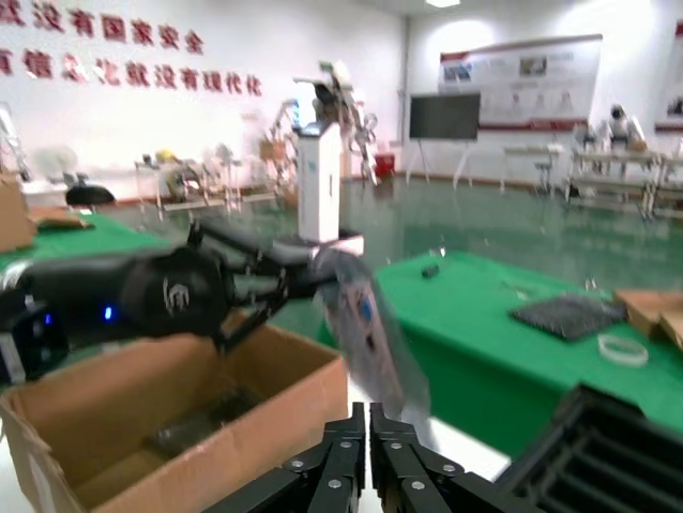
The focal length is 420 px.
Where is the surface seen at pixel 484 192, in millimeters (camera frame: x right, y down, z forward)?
(2369, -1064, 6945)

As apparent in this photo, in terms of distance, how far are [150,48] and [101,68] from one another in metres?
0.668

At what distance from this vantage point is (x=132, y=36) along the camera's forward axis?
17.246 ft

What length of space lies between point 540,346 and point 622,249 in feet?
13.273

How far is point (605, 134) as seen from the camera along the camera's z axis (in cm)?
585.5

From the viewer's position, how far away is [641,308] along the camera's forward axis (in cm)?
101.0

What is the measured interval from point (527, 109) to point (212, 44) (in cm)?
485.0

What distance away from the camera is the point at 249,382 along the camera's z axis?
0.689 metres

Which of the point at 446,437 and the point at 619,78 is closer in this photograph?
the point at 446,437

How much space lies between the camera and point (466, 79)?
7.069 m

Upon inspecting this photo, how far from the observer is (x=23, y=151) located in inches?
189.54

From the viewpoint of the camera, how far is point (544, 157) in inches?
260.77

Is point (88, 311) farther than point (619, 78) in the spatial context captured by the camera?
No

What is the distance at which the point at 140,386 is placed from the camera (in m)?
0.572

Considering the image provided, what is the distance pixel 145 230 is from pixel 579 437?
4.910 metres

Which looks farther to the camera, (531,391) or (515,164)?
(515,164)

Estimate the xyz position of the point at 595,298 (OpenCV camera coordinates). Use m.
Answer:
(0.701, 0.115, 1.144)

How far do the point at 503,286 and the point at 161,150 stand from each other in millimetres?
5547

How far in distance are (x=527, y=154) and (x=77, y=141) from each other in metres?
6.434

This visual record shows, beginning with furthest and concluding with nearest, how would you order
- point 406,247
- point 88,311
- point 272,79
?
point 272,79 > point 406,247 > point 88,311

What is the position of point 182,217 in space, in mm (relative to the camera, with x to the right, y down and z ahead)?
(-1988, -481, 5251)

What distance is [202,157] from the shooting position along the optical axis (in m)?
6.066

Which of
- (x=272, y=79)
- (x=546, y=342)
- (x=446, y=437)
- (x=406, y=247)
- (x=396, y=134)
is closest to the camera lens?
(x=446, y=437)
